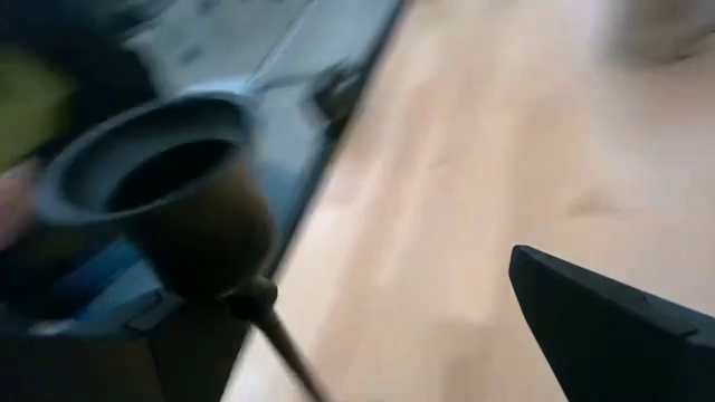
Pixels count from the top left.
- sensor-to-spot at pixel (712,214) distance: 233 mm
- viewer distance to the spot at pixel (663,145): 274 mm
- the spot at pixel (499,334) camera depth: 237 mm
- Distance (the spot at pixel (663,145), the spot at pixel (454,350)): 222 mm
